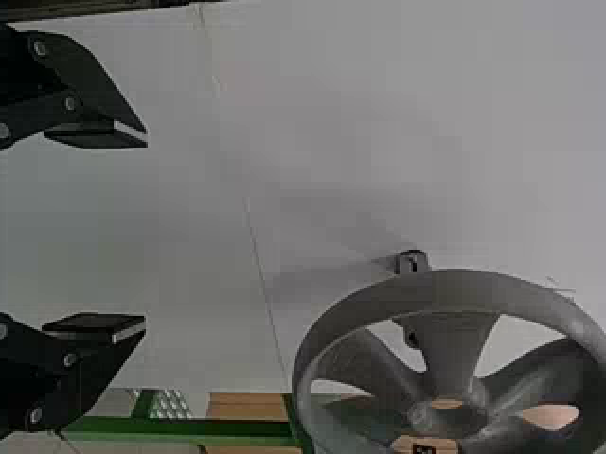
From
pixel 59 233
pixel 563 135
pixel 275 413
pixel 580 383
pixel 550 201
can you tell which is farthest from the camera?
pixel 275 413

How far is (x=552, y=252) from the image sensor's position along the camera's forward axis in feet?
1.60

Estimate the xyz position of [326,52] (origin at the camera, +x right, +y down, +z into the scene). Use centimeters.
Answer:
(2.2, -15.8, 36.9)

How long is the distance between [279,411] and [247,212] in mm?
1228

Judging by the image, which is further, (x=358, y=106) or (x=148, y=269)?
(x=148, y=269)

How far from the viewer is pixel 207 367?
690mm

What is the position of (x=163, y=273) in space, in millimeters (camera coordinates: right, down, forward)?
(-192, 64, 570)

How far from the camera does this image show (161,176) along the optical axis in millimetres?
478

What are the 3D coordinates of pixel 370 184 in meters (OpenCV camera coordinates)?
(0.075, -0.048, 0.455)

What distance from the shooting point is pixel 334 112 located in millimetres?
406

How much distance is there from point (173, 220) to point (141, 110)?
142mm

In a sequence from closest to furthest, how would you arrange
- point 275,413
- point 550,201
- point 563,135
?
point 563,135
point 550,201
point 275,413

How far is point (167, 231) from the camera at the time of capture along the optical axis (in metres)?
0.53

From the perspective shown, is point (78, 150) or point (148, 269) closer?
point (78, 150)

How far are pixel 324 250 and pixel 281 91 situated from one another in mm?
207

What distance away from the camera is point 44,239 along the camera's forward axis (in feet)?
1.83

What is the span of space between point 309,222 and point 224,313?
8.33 inches

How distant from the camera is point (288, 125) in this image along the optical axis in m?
0.42

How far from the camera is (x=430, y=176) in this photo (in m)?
0.44

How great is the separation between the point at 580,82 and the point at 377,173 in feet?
0.67

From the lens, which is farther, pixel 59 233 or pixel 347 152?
pixel 59 233

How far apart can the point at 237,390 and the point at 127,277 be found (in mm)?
293

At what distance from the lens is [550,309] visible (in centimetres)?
28.9
